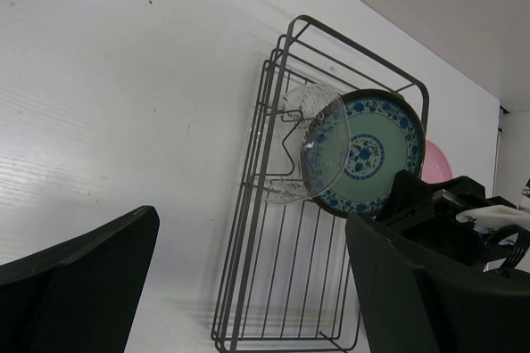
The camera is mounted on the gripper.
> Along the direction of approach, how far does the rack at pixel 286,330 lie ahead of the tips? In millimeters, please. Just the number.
64
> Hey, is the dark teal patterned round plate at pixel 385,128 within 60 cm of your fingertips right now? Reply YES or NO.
YES
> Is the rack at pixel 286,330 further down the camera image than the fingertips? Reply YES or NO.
YES
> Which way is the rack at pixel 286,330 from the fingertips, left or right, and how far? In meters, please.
right: 0.038
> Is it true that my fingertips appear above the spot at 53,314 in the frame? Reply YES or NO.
YES
